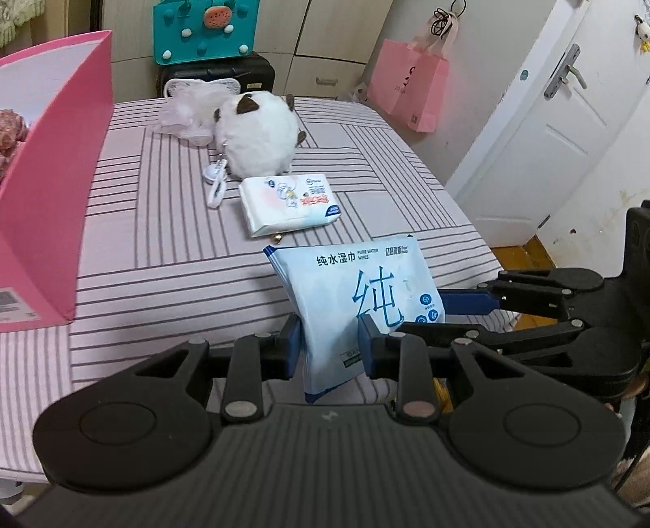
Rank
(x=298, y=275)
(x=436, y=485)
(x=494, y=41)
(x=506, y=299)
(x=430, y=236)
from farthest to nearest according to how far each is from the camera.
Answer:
1. (x=494, y=41)
2. (x=430, y=236)
3. (x=506, y=299)
4. (x=298, y=275)
5. (x=436, y=485)

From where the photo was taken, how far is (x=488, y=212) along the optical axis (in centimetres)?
112.7

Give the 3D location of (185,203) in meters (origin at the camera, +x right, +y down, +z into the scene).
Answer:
(-0.119, -0.040, 0.231)

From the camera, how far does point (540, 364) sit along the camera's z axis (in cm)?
10.8

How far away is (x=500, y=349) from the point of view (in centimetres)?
12.7

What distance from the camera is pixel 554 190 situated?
1.13 metres

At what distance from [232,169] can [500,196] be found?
112.1 cm

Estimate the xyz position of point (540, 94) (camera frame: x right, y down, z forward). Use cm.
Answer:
(64.1, -47.2, 65.6)

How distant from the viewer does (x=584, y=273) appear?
0.545ft

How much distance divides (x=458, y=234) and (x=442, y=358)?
10.21 inches

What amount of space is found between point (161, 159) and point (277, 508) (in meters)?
0.30

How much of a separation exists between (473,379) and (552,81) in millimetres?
994

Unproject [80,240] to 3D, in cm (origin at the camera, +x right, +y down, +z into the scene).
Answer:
(-18.9, -0.8, 17.5)

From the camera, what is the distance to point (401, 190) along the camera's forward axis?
336mm

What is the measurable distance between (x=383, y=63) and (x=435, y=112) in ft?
0.92

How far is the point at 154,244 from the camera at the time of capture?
19.9 centimetres

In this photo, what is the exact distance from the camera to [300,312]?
0.15 metres

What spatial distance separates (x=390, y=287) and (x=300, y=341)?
0.07 m

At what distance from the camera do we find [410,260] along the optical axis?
0.20 meters

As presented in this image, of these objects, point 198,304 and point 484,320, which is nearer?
point 198,304

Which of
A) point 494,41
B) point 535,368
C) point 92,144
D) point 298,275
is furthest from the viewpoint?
point 494,41

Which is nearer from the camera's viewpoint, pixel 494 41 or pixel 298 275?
pixel 298 275

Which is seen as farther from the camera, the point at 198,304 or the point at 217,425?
the point at 198,304
